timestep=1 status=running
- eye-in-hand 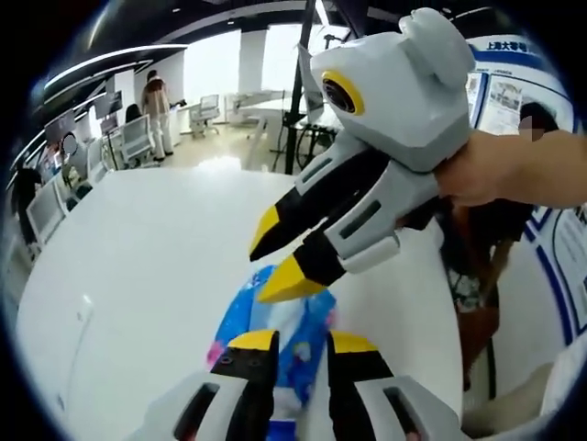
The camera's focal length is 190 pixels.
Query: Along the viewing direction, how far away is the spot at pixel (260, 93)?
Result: 124.9 in
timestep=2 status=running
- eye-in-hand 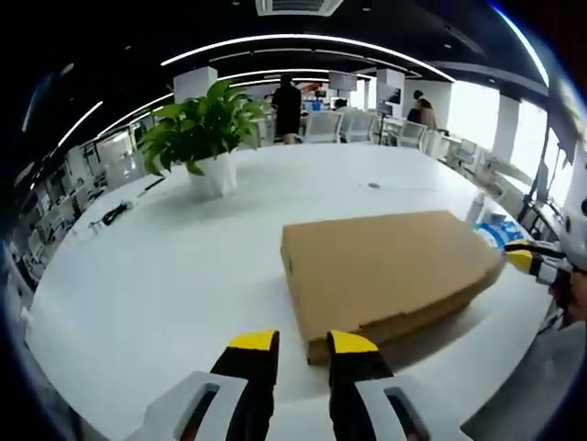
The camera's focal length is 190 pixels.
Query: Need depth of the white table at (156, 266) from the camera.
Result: 12.1 in
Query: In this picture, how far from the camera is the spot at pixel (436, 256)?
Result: 7.9 in
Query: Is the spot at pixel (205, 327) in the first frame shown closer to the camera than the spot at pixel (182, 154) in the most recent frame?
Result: Yes
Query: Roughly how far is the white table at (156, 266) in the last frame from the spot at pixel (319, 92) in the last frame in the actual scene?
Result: 274.6 in
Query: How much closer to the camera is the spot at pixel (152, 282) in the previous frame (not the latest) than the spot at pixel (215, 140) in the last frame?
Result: 7.0 in
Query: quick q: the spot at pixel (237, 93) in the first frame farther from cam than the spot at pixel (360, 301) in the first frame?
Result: Yes
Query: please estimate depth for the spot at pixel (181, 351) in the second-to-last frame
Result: 6.5 in
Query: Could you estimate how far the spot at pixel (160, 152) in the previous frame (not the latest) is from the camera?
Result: 84.2 in
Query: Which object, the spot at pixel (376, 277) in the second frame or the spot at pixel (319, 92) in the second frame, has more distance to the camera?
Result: The spot at pixel (319, 92) in the second frame
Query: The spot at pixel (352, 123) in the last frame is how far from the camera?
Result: 89.5 in
